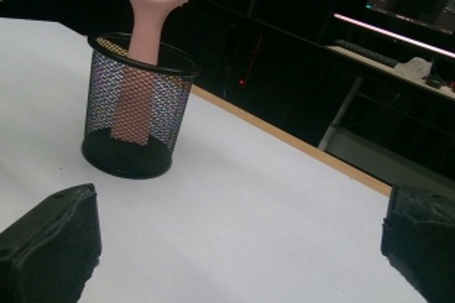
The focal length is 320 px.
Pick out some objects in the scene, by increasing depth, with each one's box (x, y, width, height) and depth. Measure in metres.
- black mesh pen holder: [82, 34, 116, 145]; 0.245 m
- pink hairbrush: [111, 0, 76, 145]; 0.249 m
- black keyboard: [335, 40, 64, 27]; 1.295 m

